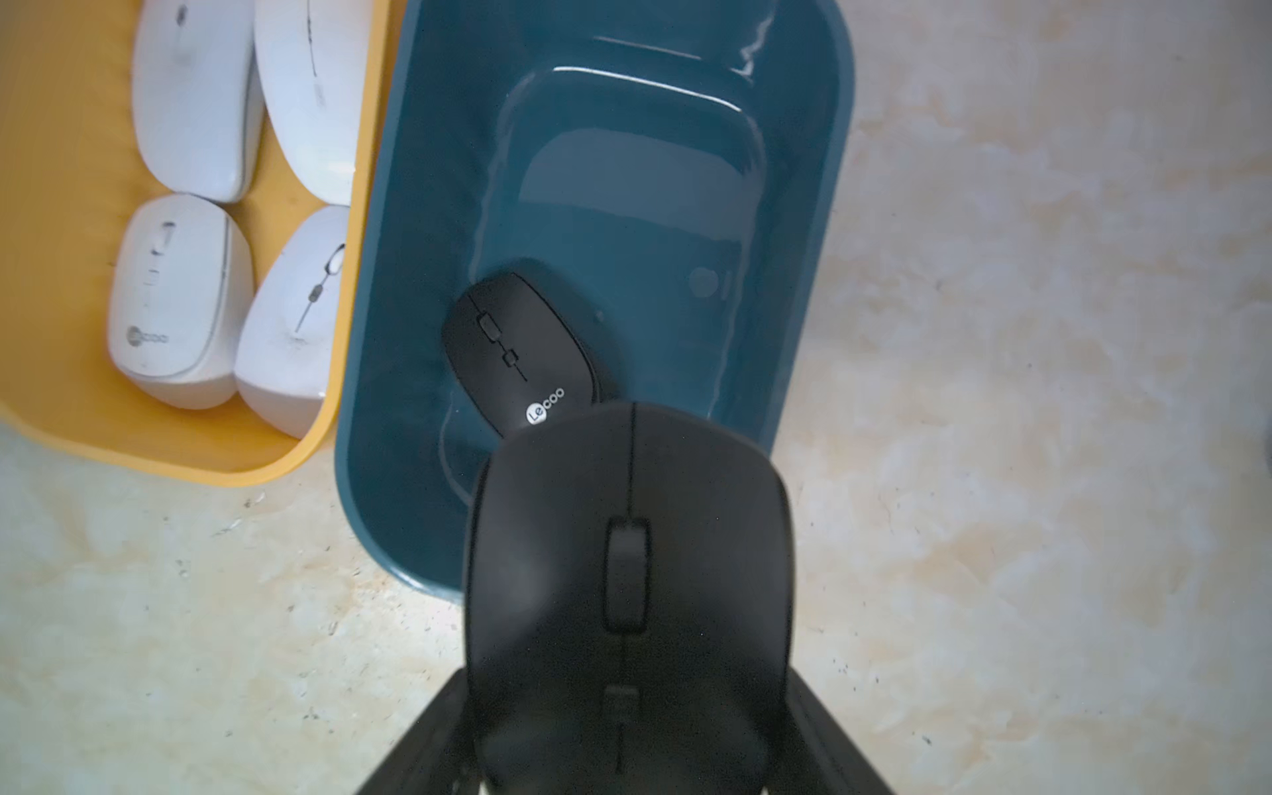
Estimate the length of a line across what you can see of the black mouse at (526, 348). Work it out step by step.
True size ≈ 5.3 cm
Opposite edges: (467, 391), (563, 322)
Size in the image = √((563 − 467)² + (391 − 322)²) = 118 px
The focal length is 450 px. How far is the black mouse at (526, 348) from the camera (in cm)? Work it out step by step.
Depth = focal length × true size ÷ size in the image = 450 × 5.3 ÷ 118 = 20.2 cm
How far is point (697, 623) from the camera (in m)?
0.068
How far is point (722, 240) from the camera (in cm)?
21.8
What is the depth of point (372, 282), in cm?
16.2
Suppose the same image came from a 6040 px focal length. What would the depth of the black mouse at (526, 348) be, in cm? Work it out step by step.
Depth = focal length × true size ÷ size in the image = 6040 × 5.3 ÷ 118 = 271.3 cm
